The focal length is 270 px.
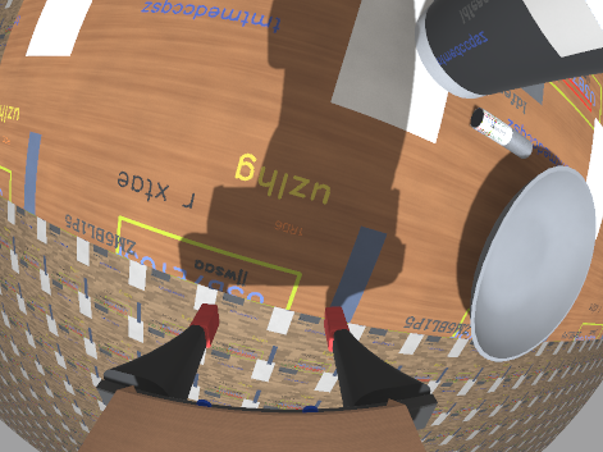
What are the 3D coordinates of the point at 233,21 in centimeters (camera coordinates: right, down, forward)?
(-3.8, -11.5, 12.0)

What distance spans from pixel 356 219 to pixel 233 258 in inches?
2.91

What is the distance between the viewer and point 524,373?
1141 mm

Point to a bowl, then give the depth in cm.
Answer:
(533,264), 16.5 cm

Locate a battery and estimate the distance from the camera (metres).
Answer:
(501, 132), 0.128 metres

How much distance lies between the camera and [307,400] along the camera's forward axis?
1.03 metres

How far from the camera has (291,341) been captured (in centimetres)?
93.7

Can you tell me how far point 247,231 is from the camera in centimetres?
15.1

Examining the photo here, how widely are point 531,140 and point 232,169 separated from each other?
0.688 feet

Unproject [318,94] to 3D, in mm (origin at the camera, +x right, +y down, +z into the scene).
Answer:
(9, -70, 134)

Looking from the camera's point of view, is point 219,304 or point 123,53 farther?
point 219,304

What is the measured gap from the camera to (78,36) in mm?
110

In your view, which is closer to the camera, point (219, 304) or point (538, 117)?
point (538, 117)

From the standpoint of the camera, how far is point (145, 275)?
0.85m

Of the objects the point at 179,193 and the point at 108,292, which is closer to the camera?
the point at 179,193

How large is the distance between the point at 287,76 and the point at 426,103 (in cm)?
8.2

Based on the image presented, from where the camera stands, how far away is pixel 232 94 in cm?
13.1

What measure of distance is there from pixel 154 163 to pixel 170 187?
0.02m

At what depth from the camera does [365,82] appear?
133 millimetres
